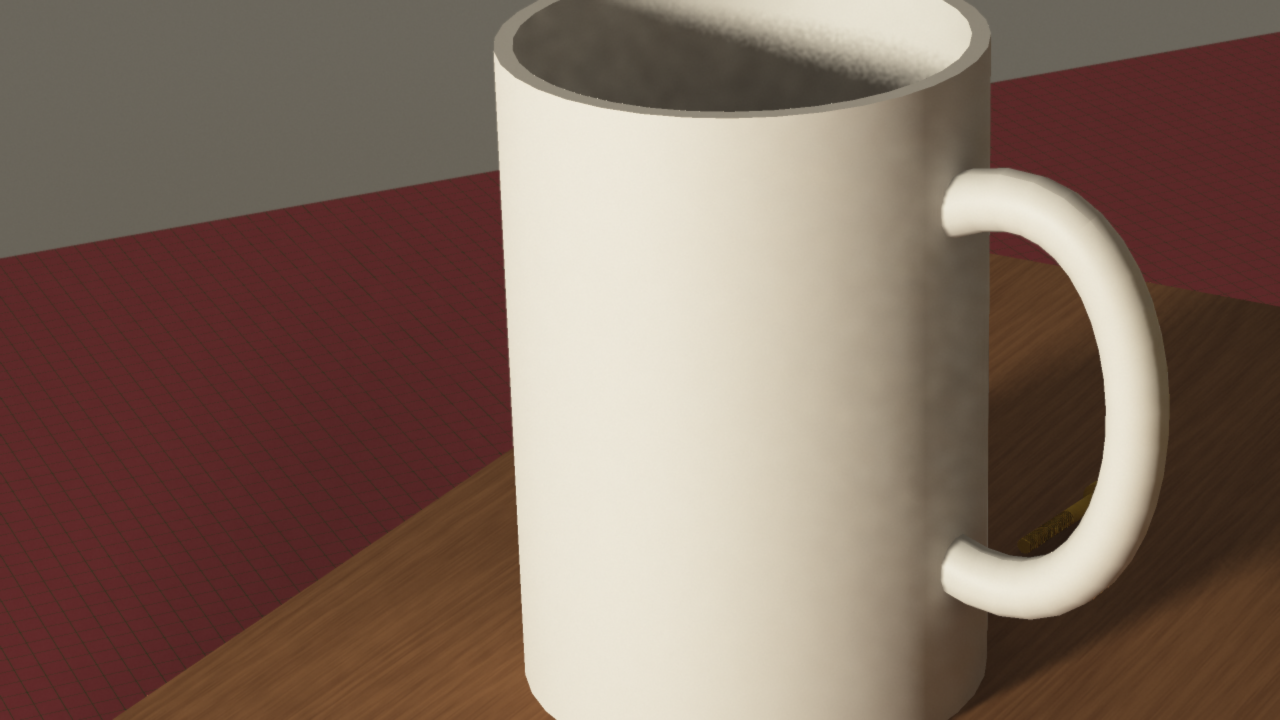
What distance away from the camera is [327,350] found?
4.945 m

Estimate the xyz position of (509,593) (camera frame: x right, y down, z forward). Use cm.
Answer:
(-2.3, 4.2, 64.4)

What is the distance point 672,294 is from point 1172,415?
0.184 meters

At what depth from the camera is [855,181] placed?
54.6cm

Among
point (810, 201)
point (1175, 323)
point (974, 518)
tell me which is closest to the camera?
point (810, 201)

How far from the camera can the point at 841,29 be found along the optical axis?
1.996 feet

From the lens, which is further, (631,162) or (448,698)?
(448,698)

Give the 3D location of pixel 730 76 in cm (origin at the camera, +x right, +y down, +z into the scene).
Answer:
(1.5, -4.9, 61.6)

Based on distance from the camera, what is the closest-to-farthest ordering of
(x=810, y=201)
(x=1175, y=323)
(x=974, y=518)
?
(x=810, y=201) → (x=974, y=518) → (x=1175, y=323)

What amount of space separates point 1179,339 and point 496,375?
4.118m

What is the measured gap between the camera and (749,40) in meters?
0.614

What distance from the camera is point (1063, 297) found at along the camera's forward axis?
0.763 m

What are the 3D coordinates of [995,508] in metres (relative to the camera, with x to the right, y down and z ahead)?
(0.066, 0.028, 0.670)

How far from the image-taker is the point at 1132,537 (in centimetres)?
56.3

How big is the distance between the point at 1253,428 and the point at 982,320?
135 millimetres

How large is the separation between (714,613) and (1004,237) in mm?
4714

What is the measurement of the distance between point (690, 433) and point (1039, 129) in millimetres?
5164

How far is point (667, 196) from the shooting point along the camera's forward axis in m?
0.546

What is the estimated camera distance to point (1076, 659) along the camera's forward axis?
0.614 metres

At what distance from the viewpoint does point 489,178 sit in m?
5.550

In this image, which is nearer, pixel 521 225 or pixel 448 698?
pixel 521 225

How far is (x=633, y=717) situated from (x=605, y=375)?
0.060 m
